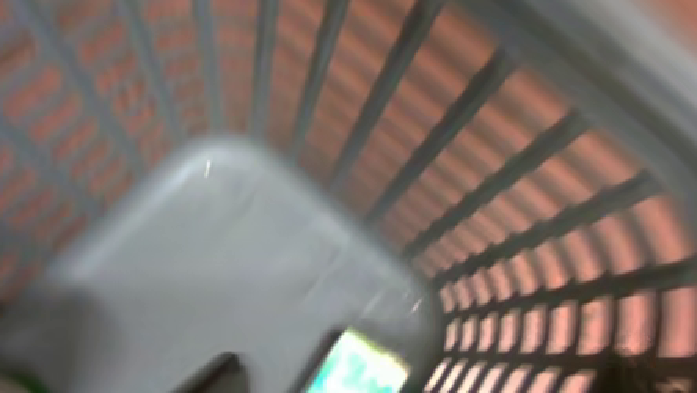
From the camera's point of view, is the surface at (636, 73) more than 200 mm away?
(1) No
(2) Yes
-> 1
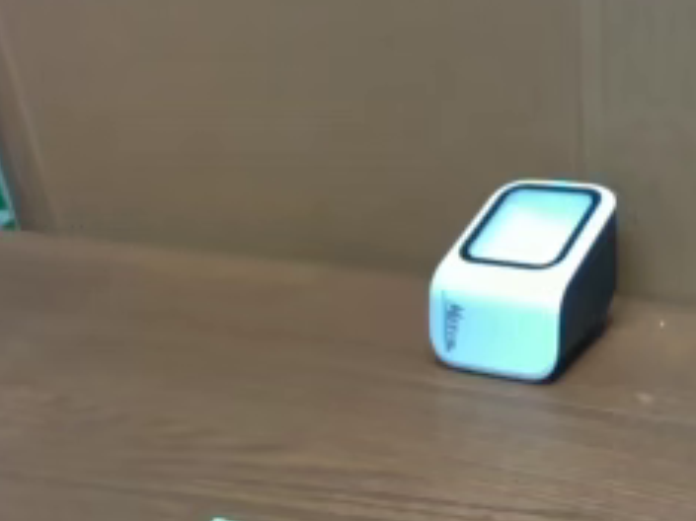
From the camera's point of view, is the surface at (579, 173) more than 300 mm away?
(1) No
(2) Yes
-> 2
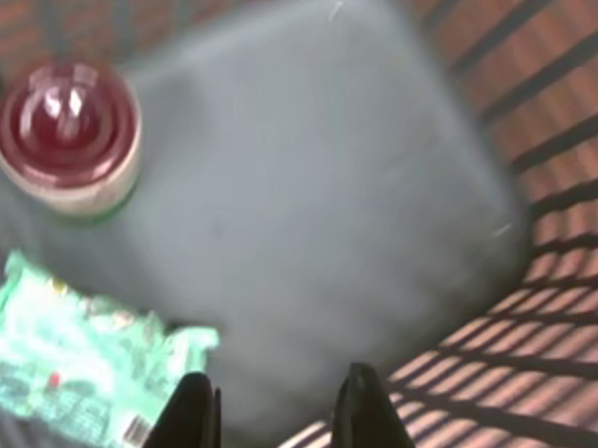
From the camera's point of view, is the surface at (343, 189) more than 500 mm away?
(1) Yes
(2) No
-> 2
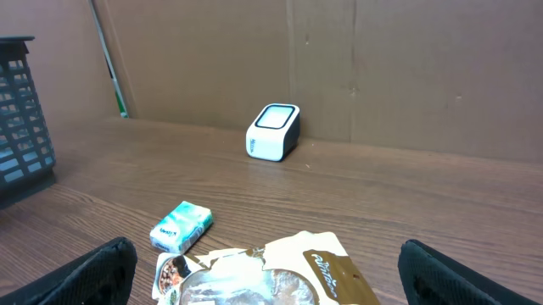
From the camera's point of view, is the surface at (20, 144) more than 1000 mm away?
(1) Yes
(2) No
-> 2
